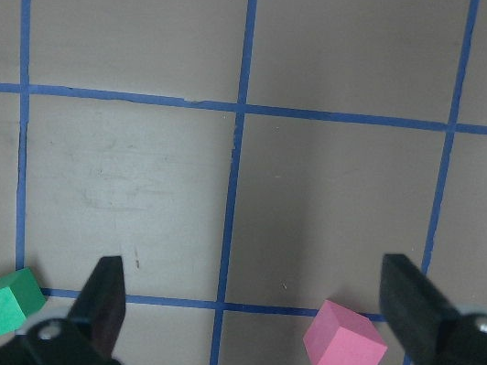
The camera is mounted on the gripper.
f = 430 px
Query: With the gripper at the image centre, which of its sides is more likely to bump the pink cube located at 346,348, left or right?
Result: Right.
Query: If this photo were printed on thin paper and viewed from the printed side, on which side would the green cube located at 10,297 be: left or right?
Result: Left.
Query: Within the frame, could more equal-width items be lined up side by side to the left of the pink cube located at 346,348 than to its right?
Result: Yes.
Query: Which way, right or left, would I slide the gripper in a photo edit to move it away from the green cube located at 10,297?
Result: Right.
